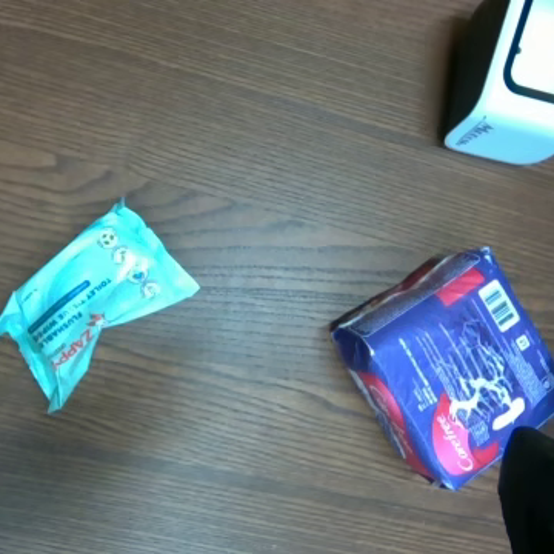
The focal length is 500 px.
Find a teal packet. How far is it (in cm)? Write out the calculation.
Position in the image: (113, 277)
Endpoints: (25, 359), (161, 243)
Span in pixels = √((161 − 25)² + (359 − 243)²) = 179 px
True span ≈ 11.8 cm
Depth = focal length × true span ÷ span in pixels = 500 × 11.8 ÷ 179 = 33.0 cm
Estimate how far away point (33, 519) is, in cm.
33.2
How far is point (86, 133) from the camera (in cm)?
36.0
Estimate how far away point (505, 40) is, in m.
0.342
